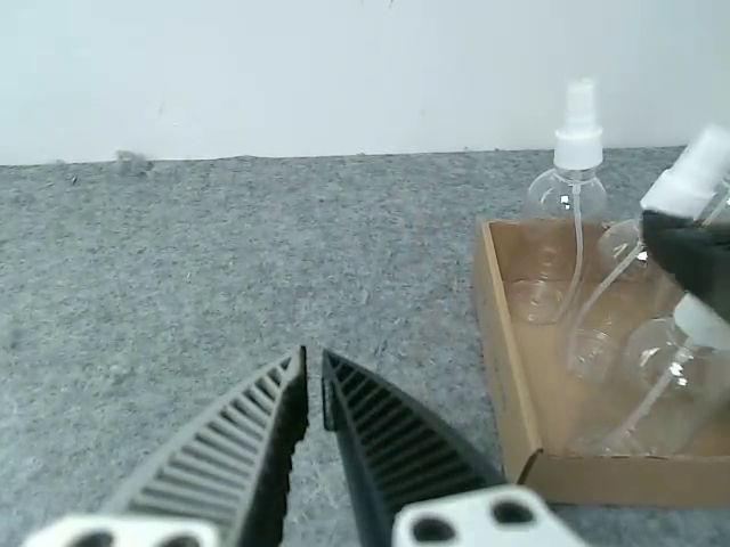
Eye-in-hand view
If I'm looking through this camera, how far away is the box @ [507, 342]? (Unit: cm) Tell me briefly.
=> Along the camera's viewing axis, the box @ [507, 342] is 25.3cm out.
Which one is closer to the lens, the spot at [238, 72] or the spot at [81, 269], in this image? Answer in a sentence.
=> Out of the spot at [238, 72] and the spot at [81, 269], closest to the camera is the spot at [81, 269].
Order the spot at [559, 177] and the spot at [90, 303] by distance to the camera: which is closest? Answer in a sentence.
=> Between the spot at [559, 177] and the spot at [90, 303], the one that comes first in depth is the spot at [559, 177].
If I'm looking through this camera, how far away is the spot at [412, 476]? (Unit: cm) Tell me briefly.
=> The camera depth at the spot at [412, 476] is 8.7cm.
Could you estimate how far the spot at [132, 252] is from the camera? (Unit: cm) Answer in a sentence.
=> The spot at [132, 252] has a depth from the camera of 38.7cm.
Estimate the camera's range to the spot at [310, 298]. (Unit: cm) Answer in a sentence.
=> The estimated depth of the spot at [310, 298] from the camera is 34.9cm.
